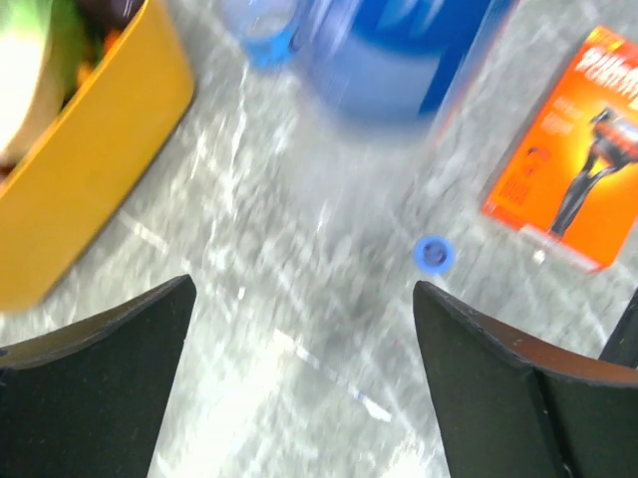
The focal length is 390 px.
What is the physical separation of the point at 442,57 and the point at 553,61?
34.6 cm

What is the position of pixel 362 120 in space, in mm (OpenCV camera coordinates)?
(13, -35, 115)

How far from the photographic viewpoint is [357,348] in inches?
12.08

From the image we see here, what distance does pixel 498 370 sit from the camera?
84mm

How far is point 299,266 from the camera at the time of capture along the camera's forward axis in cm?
32.7

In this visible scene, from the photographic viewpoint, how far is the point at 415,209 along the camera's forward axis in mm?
331

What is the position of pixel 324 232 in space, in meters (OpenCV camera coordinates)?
(0.006, -0.008, 0.333)

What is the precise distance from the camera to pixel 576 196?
0.300 metres

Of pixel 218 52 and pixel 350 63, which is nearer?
pixel 350 63

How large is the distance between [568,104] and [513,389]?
32.9 centimetres

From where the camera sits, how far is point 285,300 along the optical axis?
32.1 centimetres

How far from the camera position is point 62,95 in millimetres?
284

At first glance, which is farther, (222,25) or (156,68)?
(222,25)

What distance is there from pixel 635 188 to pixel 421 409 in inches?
9.33

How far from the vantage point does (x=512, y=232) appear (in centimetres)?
31.9

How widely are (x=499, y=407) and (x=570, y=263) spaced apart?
279mm

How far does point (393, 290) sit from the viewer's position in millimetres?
316

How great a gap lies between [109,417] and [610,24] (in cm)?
48.6

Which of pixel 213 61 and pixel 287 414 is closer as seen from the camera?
pixel 287 414

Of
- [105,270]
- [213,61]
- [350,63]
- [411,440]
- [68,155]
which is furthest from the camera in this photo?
[213,61]

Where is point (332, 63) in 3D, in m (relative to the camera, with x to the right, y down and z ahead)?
(0.004, -0.048, 0.104)

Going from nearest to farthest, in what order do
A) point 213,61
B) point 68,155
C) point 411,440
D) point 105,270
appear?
point 68,155 → point 411,440 → point 105,270 → point 213,61

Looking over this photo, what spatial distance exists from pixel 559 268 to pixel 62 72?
40.5cm
